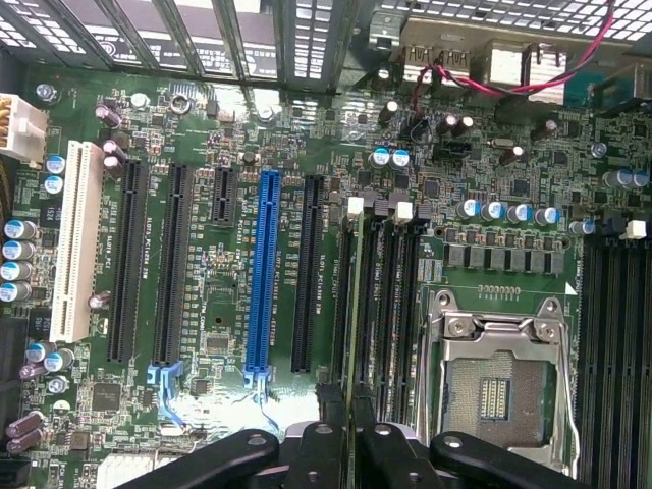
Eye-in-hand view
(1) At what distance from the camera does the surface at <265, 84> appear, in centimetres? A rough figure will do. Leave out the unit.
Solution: 19
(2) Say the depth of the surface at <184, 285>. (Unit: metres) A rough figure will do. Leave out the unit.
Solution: 0.19
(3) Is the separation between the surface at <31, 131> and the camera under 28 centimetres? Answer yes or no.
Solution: Yes.
